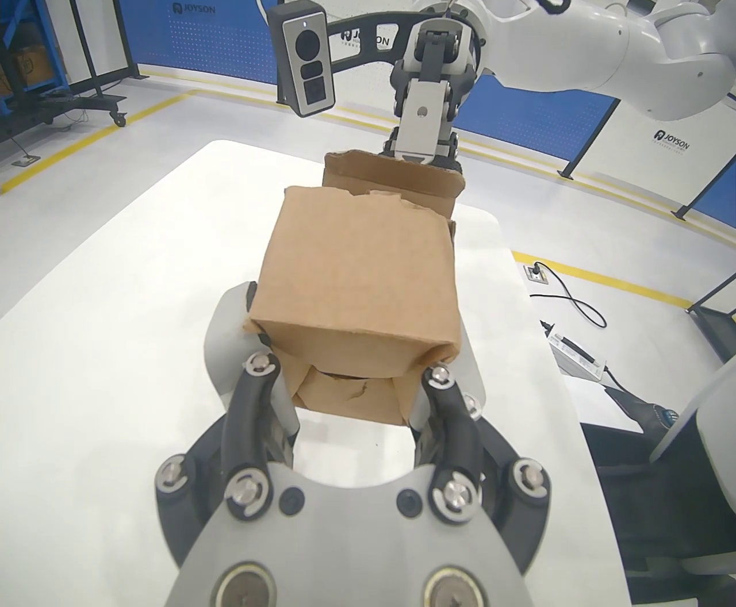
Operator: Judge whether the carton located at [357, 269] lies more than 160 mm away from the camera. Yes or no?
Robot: No.
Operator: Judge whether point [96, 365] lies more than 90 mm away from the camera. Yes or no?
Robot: Yes.
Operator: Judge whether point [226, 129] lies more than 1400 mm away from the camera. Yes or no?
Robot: Yes.
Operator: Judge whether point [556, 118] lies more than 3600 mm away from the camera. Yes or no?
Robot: No.
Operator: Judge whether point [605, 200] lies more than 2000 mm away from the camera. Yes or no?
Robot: Yes.
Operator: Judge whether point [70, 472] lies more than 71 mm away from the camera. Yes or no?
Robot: Yes.
